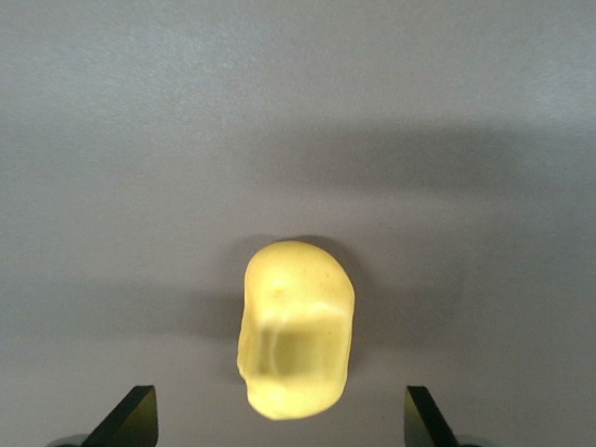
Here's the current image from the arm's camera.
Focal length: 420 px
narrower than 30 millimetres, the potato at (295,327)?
no
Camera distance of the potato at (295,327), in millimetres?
174 millimetres
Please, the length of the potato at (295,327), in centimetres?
7.9 centimetres
